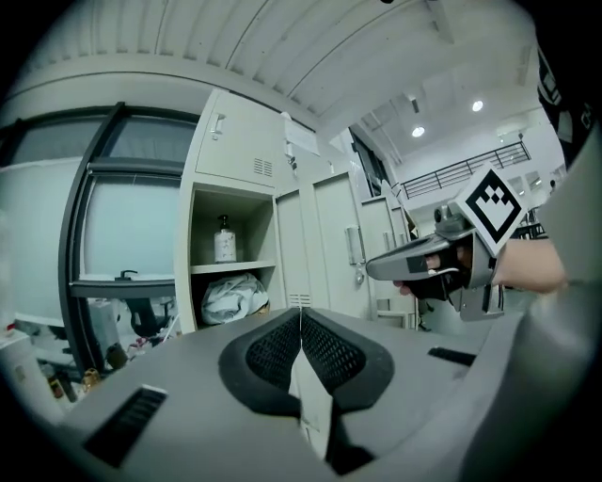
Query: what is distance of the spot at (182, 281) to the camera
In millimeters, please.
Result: 255 mm
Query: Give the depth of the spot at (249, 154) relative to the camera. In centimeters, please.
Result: 42.6 cm
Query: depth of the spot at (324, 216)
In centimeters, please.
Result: 38.1 cm
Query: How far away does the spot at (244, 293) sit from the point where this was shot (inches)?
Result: 17.5 in
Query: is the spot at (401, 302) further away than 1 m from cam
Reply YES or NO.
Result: NO
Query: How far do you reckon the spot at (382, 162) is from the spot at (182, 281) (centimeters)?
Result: 699.1 cm
